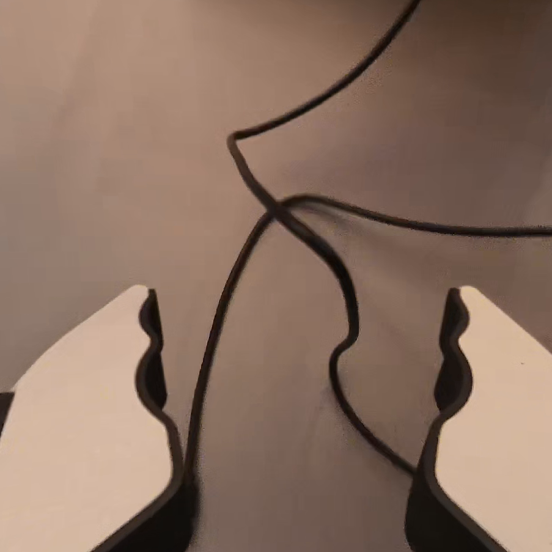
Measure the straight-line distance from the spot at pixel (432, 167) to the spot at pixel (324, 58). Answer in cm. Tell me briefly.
I get 9.8 centimetres.
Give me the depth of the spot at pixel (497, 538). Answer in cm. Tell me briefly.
About 6.1 centimetres from the camera.
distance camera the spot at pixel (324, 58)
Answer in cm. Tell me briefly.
32.6 centimetres or so.
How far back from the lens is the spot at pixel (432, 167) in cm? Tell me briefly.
It's about 30.6 centimetres away.
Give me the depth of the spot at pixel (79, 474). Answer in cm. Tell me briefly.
It's 7.3 centimetres away.
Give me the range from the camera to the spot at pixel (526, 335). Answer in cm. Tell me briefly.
Around 10.2 centimetres.
